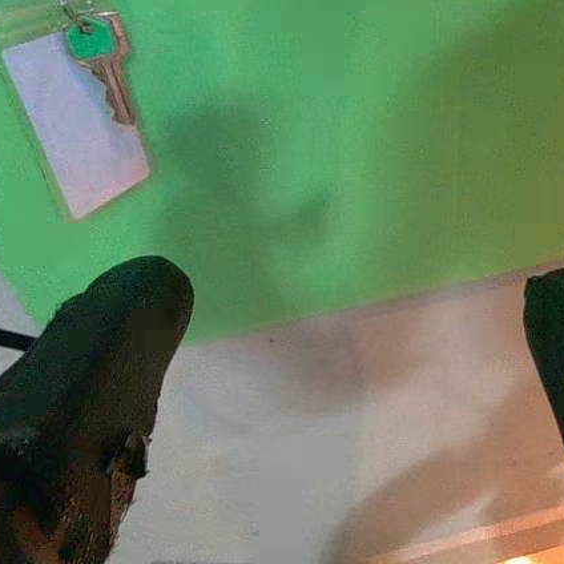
Wider than 2 centimeters? I mean the tag @ [96, 154]. True or false?
=> True
what is distance between the key @ [99, 48] and the tag @ [96, 154]
=> Looks like 4.7 centimeters.
What would the tag @ [96, 154] measure tip to tip?
=> 7.7 centimeters, roughly.
